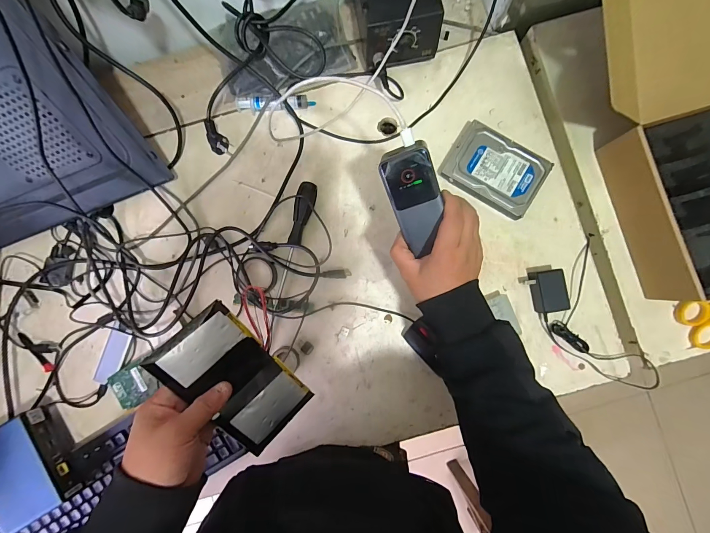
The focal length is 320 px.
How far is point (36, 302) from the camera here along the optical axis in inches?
20.57

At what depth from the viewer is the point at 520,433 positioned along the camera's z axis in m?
0.301

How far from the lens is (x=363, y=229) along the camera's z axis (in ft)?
1.721

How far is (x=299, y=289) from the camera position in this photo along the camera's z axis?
52.5 cm

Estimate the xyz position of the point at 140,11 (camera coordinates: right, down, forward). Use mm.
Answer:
(-261, -310, 388)

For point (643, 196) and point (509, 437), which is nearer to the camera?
point (509, 437)

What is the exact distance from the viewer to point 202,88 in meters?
0.541

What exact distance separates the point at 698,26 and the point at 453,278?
48.3 centimetres

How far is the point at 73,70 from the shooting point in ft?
1.269

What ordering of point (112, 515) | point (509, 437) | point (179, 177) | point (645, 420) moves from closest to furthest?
point (112, 515)
point (509, 437)
point (179, 177)
point (645, 420)

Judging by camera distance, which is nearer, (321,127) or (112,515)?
(112,515)

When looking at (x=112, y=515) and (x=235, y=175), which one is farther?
(x=235, y=175)

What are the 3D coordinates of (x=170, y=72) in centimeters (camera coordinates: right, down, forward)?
(-31.1, -32.7, 53.7)

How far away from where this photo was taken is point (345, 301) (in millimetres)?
520

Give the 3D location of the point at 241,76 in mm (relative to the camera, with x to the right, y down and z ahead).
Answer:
(-177, -296, 496)

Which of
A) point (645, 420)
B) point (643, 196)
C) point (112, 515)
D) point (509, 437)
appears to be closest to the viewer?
point (112, 515)

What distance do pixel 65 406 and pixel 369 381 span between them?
1.627ft

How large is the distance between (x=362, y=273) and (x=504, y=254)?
232mm

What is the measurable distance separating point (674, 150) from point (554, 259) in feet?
0.768

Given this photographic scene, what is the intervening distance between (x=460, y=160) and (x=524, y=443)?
38.8 cm

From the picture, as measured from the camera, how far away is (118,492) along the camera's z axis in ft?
0.807

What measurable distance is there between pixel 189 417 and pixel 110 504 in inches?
2.92

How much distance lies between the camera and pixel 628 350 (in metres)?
0.513
